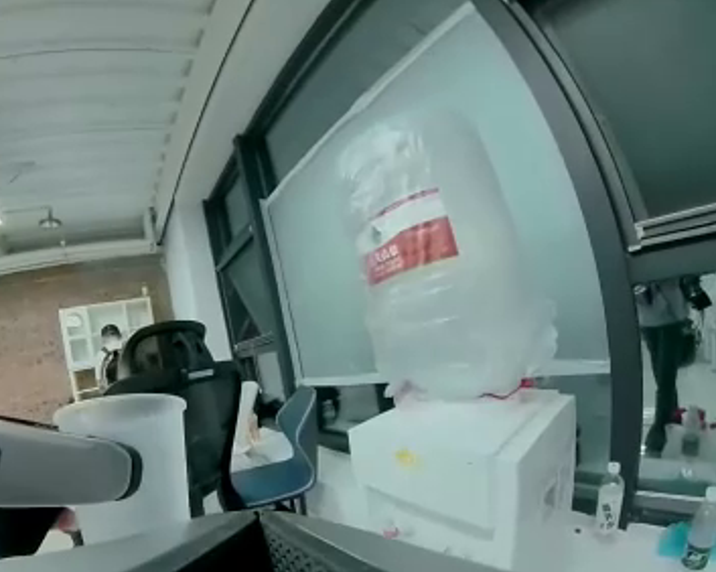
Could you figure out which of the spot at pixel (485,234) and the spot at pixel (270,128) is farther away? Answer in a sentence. Comparing the spot at pixel (485,234) with the spot at pixel (270,128), the object at greater depth is the spot at pixel (270,128).
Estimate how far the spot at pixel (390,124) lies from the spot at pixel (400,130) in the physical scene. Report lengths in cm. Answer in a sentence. The distance of the spot at pixel (400,130) from the spot at pixel (390,124) is about 2 cm.
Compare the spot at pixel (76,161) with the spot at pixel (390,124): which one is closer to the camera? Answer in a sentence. Comparing how far the spot at pixel (76,161) and the spot at pixel (390,124) are from the camera, the nearer is the spot at pixel (390,124).
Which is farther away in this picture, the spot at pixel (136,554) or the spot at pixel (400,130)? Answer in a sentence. Checking the spot at pixel (136,554) against the spot at pixel (400,130), the farther from the camera turns out to be the spot at pixel (400,130).
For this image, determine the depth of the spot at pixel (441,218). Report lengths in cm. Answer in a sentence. The camera's distance to the spot at pixel (441,218) comes out to 44 cm.
